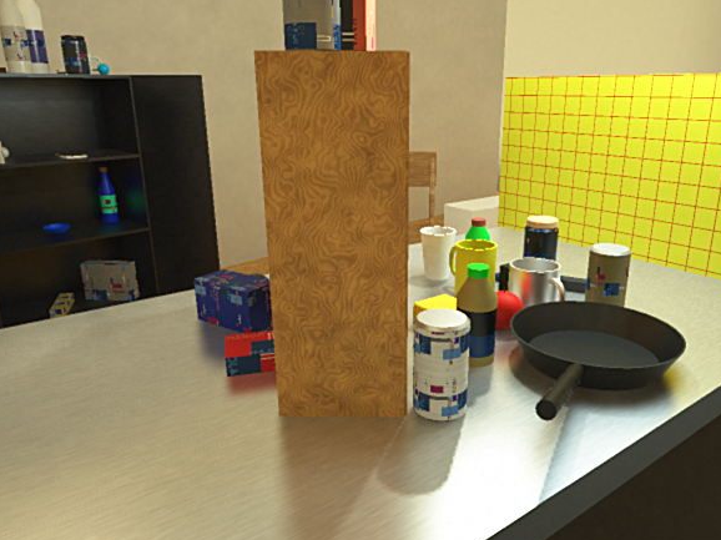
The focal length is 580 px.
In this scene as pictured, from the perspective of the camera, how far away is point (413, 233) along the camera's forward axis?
2899 millimetres

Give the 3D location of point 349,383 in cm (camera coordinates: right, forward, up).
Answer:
(-1.2, 68.5, -13.5)

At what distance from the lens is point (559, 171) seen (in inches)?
56.38

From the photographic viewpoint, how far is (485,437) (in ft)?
2.13

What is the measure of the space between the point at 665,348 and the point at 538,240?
14.57 inches

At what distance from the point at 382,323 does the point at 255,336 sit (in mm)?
274

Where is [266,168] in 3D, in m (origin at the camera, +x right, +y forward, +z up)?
(-0.099, 0.615, 0.106)

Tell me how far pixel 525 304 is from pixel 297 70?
22.95 inches

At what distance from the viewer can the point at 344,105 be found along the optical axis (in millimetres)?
589

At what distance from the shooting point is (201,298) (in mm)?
984

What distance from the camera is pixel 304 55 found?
1.897ft

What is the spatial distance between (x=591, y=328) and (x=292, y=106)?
0.60 meters

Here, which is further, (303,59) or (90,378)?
(90,378)

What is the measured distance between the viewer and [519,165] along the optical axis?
5.033ft

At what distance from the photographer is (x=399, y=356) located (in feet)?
2.20
